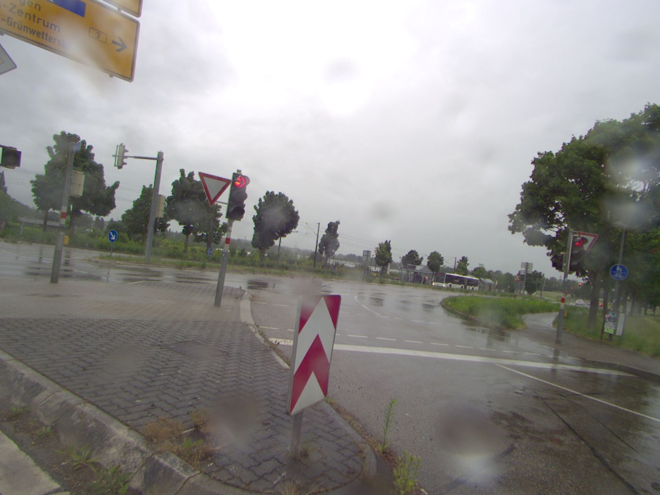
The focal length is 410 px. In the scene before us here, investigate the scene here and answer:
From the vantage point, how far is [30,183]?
35464 millimetres

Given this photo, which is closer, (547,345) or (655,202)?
(547,345)

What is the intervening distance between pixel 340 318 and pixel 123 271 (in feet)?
31.0

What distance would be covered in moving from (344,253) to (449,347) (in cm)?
736

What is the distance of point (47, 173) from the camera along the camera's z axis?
3657cm

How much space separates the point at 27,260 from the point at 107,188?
27.1m

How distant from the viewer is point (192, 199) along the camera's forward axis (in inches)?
1692

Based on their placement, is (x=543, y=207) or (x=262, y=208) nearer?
(x=543, y=207)

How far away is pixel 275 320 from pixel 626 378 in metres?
8.26

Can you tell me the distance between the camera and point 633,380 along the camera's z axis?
889 centimetres

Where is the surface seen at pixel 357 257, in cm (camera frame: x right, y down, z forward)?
(19, 7, 285)

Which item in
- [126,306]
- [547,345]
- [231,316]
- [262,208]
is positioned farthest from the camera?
[262,208]

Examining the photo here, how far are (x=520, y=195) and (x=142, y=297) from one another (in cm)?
1721

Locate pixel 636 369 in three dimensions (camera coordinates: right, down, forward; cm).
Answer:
(752, 288, 975)

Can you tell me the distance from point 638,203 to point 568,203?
2.40 metres

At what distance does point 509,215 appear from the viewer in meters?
21.2

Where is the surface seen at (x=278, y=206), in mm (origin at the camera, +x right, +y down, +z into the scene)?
(-6339, -4756, 50099)

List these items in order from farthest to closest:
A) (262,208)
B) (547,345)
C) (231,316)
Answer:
(262,208)
(547,345)
(231,316)

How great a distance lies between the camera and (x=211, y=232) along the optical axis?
51885 millimetres

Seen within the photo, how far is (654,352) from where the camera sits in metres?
12.9

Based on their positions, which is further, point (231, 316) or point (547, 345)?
point (547, 345)

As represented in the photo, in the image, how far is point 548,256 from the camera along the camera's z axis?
26793 mm

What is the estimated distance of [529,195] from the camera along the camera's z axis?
18949 millimetres
